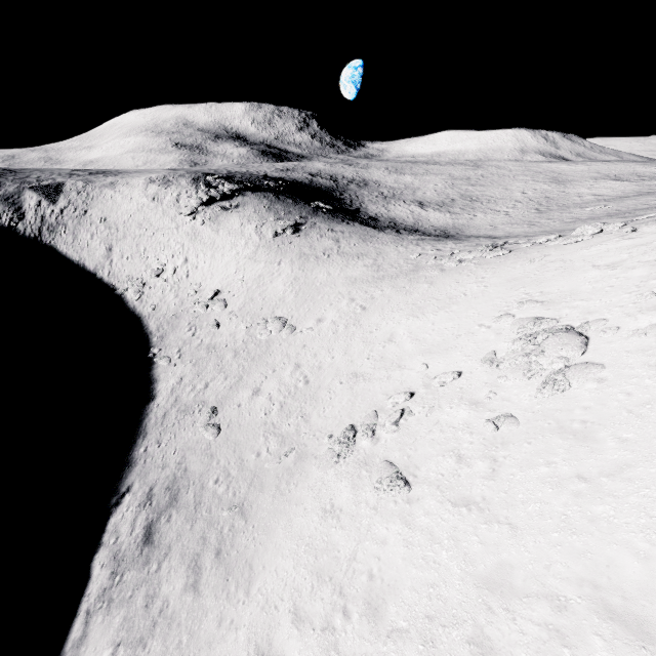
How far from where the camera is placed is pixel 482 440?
10.7m

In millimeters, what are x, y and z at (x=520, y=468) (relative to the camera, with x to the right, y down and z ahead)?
(5296, 3884, 9039)

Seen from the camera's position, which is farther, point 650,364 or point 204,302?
point 204,302

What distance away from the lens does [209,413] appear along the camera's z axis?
21594mm

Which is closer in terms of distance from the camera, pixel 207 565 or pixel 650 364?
pixel 650 364

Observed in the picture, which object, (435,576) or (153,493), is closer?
(435,576)

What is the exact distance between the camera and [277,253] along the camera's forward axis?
1554 inches

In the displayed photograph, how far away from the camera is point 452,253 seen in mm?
28938

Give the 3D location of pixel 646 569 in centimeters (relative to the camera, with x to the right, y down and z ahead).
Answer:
(558, 423, 575)

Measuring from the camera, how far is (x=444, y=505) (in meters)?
9.48

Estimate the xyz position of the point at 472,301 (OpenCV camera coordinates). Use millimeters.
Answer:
(8438, -1531, 19219)

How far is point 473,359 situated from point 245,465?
1212 centimetres

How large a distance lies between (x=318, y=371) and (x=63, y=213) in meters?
44.1

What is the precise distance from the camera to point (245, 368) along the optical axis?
25469 millimetres

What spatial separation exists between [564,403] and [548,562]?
469 cm

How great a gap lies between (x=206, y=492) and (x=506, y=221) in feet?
169

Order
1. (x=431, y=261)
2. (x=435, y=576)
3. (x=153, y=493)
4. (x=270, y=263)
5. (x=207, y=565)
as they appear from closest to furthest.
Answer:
(x=435, y=576) < (x=207, y=565) < (x=153, y=493) < (x=431, y=261) < (x=270, y=263)

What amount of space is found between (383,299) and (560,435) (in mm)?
17669

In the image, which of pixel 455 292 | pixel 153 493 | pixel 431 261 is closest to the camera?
pixel 153 493

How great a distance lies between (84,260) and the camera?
132ft

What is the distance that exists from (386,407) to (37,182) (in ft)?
194

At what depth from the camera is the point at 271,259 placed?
38781 mm

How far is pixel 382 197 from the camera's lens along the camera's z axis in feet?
220
